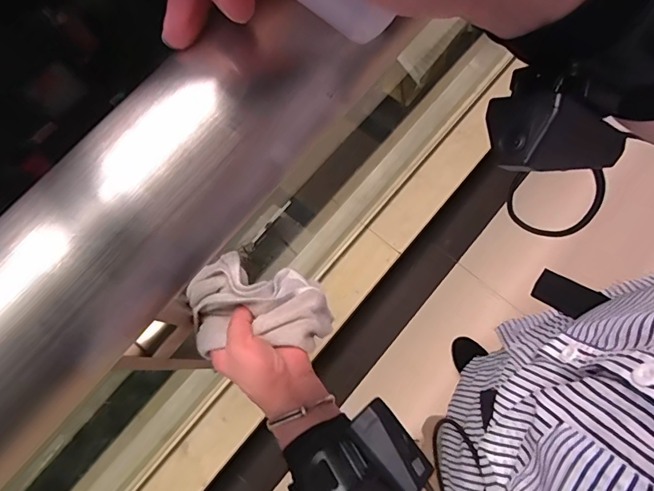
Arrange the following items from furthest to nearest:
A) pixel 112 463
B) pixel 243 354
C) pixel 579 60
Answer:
pixel 112 463, pixel 243 354, pixel 579 60

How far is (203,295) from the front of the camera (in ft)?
1.462

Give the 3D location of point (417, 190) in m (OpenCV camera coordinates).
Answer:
(0.241, -0.147, 1.180)

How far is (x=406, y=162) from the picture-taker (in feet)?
3.759

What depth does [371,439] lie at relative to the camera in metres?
0.337

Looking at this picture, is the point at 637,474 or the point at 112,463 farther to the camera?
the point at 112,463

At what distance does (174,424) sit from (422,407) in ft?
2.093

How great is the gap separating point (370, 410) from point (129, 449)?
0.981 meters

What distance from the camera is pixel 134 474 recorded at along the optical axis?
1095 mm

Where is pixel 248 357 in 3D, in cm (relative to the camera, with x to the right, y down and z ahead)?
(-6.7, 9.5, 38.3)

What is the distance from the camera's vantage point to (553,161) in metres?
0.184

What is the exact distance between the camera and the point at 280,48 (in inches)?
7.00

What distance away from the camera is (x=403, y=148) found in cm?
112.6

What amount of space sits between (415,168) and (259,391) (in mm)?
914

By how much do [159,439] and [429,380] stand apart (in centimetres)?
70.4

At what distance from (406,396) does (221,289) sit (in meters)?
0.915

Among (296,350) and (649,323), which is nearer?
(649,323)

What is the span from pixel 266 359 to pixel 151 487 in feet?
2.898

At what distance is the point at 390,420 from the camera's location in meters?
0.342

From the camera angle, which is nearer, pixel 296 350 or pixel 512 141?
pixel 512 141

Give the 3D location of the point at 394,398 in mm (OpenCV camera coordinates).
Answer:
(186, 416, 1211)

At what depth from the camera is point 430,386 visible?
1.214 meters

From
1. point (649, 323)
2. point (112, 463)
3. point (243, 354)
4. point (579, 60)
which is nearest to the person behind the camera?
point (579, 60)
